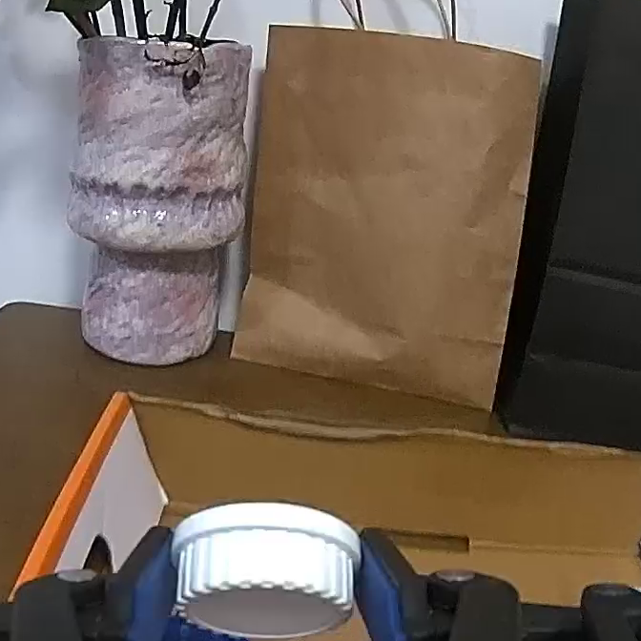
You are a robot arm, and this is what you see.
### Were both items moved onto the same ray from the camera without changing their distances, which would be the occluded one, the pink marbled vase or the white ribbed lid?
The pink marbled vase

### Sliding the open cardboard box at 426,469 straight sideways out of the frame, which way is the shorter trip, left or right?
Right

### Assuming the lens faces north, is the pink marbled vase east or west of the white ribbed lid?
West

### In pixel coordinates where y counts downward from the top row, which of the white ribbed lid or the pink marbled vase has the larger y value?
The white ribbed lid

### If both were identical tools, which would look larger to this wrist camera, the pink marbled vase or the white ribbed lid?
The white ribbed lid

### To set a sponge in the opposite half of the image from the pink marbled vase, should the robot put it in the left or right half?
Right

